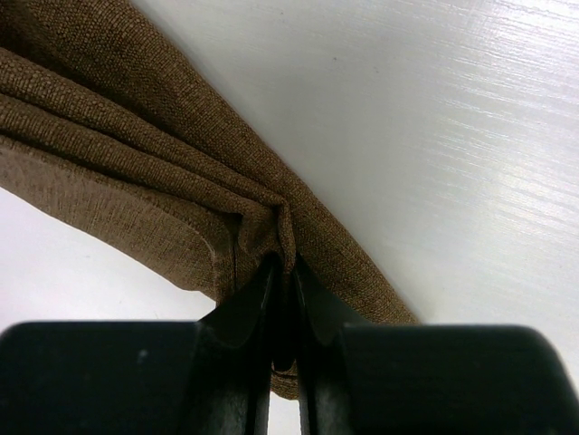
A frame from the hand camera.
Not the pixel distance, the real one: how far is the napkin at (182, 173) from the spot at pixel (393, 418)? No need to be exact. Reply in plain English.
Roughly 11 centimetres.

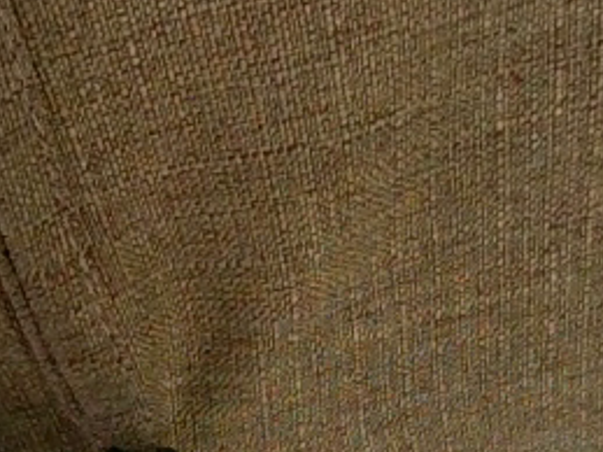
Not the pixel distance, the real one: how far is the spot at pixel (182, 380) from the napkin at (345, 147)? No need to be exact. Reply in plain English.
Roughly 4 centimetres.

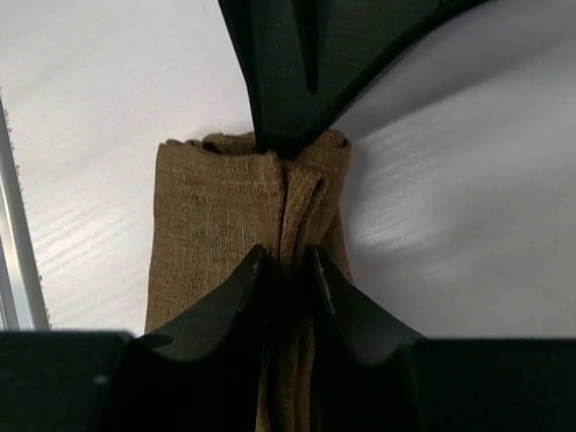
Not the pixel distance, the real one: how far is the strip at (212, 226) from the spot at pixel (311, 424)? No need to be exact. Reply in plain English.
Roughly 8 centimetres.

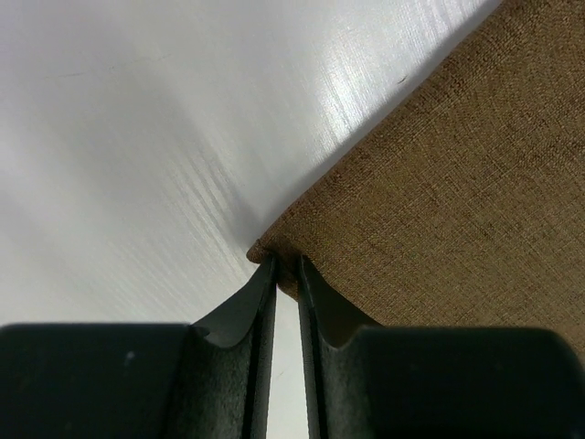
Not the pixel distance, the real one: how far is the napkin at (457, 201) from the spot at pixel (236, 262)? No need to be exact. Reply in plain English.
Roughly 9 centimetres.

